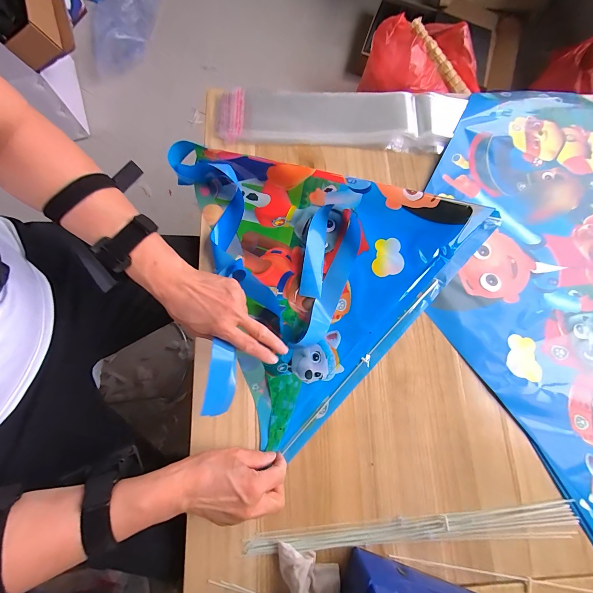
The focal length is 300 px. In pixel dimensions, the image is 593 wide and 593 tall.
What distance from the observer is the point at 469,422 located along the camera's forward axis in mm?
426

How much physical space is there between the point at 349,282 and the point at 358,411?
0.189m

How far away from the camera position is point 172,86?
111.3 cm

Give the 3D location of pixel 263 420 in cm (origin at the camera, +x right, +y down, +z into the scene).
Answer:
(-4.5, 16.9, 40.9)

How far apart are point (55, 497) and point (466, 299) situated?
0.549 meters

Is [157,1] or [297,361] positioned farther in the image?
[157,1]

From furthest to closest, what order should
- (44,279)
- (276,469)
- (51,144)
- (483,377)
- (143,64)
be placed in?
(143,64), (483,377), (44,279), (276,469), (51,144)

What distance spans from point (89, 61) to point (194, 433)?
4.895ft

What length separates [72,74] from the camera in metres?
1.151

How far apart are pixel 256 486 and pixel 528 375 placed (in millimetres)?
410

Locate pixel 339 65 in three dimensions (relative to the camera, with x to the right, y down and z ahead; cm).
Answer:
(17.7, -96.2, 124.5)

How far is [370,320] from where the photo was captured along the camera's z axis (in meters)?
0.450

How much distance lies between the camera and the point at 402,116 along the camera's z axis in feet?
1.705

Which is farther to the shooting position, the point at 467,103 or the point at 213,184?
the point at 467,103

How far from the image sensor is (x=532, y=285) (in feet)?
1.551

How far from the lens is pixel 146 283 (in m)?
0.329

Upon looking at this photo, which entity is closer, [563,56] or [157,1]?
[563,56]

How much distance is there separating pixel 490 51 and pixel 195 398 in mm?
1619

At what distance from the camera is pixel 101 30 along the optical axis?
1.172m

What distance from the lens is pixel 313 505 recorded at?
383 millimetres

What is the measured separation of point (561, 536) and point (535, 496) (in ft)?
0.175

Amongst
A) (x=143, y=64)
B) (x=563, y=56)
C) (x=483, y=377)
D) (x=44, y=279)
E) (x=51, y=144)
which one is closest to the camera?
(x=51, y=144)

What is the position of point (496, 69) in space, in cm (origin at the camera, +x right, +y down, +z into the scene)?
(85.5, -97.2, 128.1)
